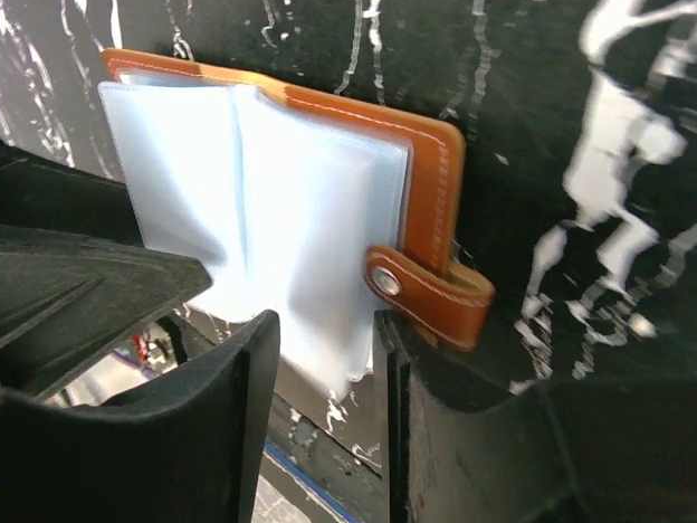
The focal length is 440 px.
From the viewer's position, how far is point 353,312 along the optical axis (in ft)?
0.47

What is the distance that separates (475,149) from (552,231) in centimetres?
2.7

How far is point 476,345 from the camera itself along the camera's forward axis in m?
0.14

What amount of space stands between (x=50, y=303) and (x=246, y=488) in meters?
0.09

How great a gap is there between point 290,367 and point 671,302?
0.17 meters

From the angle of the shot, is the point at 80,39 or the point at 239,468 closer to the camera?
the point at 239,468

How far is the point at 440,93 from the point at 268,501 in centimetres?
36.0

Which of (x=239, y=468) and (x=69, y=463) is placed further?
(x=239, y=468)

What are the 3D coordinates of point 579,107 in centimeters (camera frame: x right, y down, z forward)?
(4.7, -3.2, 9.0)

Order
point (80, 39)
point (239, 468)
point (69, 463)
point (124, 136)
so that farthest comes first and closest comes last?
point (80, 39), point (124, 136), point (239, 468), point (69, 463)

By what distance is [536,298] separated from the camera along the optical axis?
0.12 meters

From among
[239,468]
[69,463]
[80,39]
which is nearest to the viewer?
[69,463]

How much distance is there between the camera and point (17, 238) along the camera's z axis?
128 millimetres

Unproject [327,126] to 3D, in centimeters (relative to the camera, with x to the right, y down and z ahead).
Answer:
(-0.6, -3.7, 12.2)

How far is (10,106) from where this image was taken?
1.042 ft

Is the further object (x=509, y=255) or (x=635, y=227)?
(x=509, y=255)

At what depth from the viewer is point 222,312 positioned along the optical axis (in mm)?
195

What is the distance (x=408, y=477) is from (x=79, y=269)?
4.68 inches

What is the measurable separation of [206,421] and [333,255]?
78 millimetres

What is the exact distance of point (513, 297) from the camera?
0.12 metres

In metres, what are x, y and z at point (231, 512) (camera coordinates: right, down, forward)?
(-0.022, 0.048, 0.082)

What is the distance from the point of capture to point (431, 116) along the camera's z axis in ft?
0.37

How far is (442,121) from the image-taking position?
111mm
